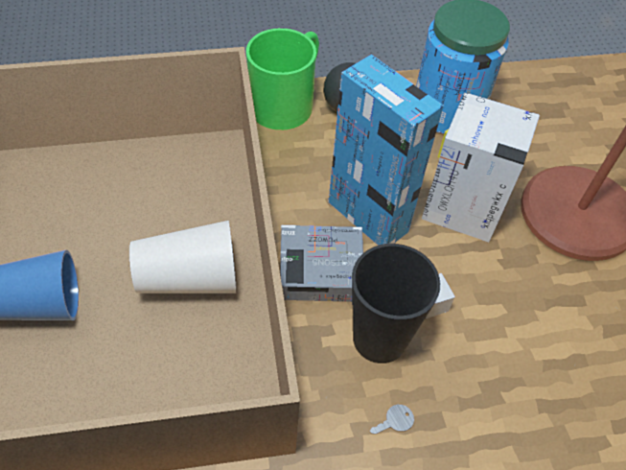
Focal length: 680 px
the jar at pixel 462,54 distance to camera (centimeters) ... 73.4
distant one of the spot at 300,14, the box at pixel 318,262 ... spot at 300,14
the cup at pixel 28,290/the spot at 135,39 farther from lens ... spot at 135,39
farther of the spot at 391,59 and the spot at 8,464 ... spot at 391,59
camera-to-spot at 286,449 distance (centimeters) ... 58.2
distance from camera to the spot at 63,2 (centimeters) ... 237.7
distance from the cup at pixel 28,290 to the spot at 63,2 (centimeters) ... 206.6
